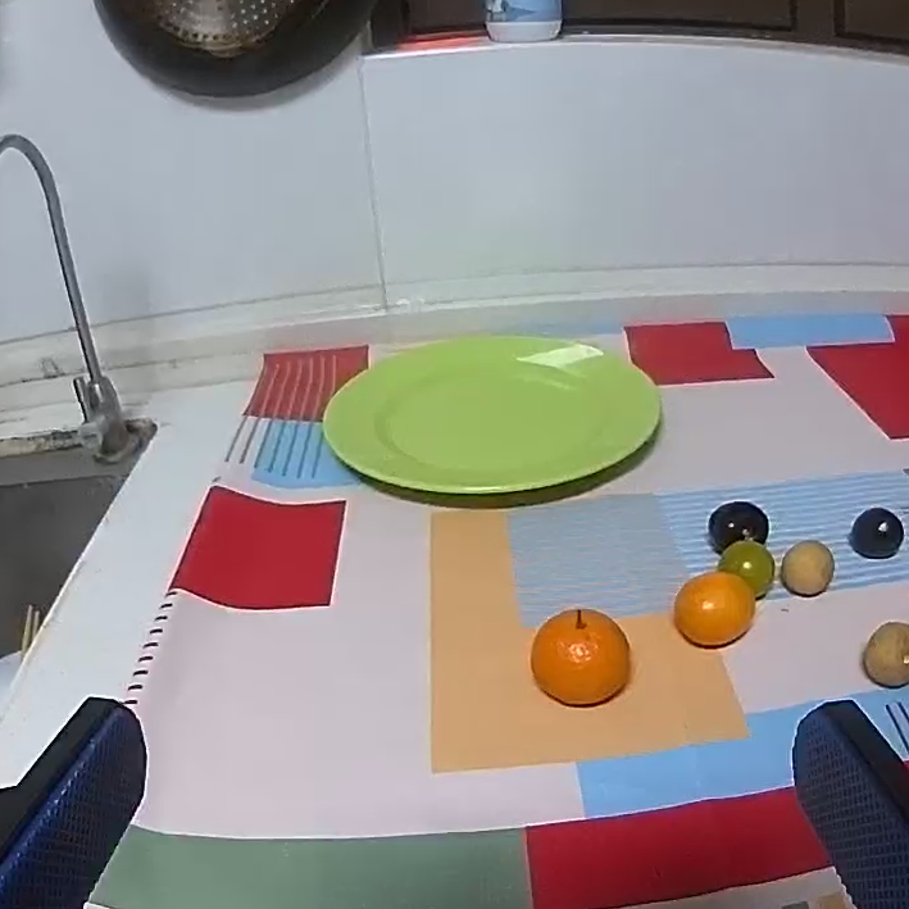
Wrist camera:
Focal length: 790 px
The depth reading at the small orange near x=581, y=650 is 0.30 meters.
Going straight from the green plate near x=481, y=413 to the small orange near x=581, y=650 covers 0.25 meters.
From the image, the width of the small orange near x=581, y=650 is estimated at 0.04 meters.
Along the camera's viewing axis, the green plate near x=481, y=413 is 0.52 meters out.
